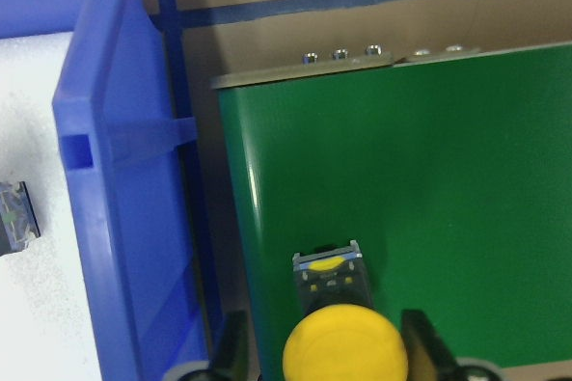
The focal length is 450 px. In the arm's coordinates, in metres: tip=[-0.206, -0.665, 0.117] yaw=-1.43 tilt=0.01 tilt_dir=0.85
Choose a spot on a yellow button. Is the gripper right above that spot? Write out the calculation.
Yellow button: at (344, 353)
Where the gripper would land: (322, 336)
Error right in the picture ≈ 0.006 m
Error up in the picture ≈ 0.001 m
Picture right, in the arm's axes = (cos(yaw), sin(yaw)) = (cos(-1.43), sin(-1.43)) = (0.140, -0.990)
Picture up, in the arm's axes = (-sin(yaw), cos(yaw)) = (0.990, 0.140)
Move = error right × picture right + error up × picture up = 0.006 × (0.140, -0.990) + 0.001 × (0.990, 0.140) = (0.002, -0.006) m
Goal = tip + move = (-0.206, -0.665) + (0.002, -0.006) = (-0.204, -0.671) m
Distance to move = √(0.002² + (-0.006)²) = 0.006 m
Lined up (within 0.02 m)? 0.006 < 0.02, so yes
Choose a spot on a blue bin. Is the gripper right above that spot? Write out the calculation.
Blue bin: at (122, 135)
Where the gripper would land: (322, 336)
Error right in the picture ≈ -0.067 m
Error up in the picture ≈ 0.073 m
Picture right, in the arm's axes = (cos(yaw), sin(yaw)) = (cos(-1.43), sin(-1.43)) = (0.140, -0.990)
Picture up, in the arm's axes = (-sin(yaw), cos(yaw)) = (0.990, 0.140)
Move = error right × picture right + error up × picture up = -0.067 × (0.140, -0.990) + 0.073 × (0.990, 0.140) = (0.063, 0.077) m
Goal = tip + move = (-0.206, -0.665) + (0.063, 0.077) = (-0.143, -0.588) m
Distance to move = √(0.063² + 0.077²) = 0.099 m
Lined up (within 0.02 m)? 0.099 ≥ 0.02, so no
